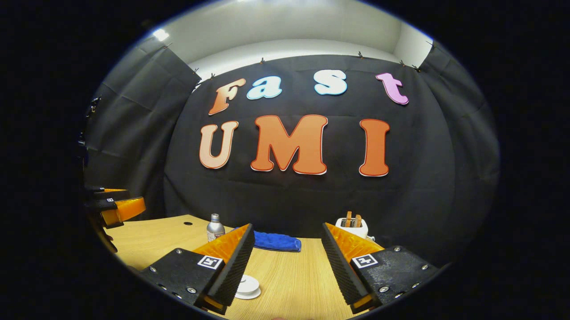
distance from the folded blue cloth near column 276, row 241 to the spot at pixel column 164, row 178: 90 cm
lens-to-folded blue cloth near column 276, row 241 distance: 54 cm
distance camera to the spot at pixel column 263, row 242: 51 cm
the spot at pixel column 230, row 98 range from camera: 82 cm
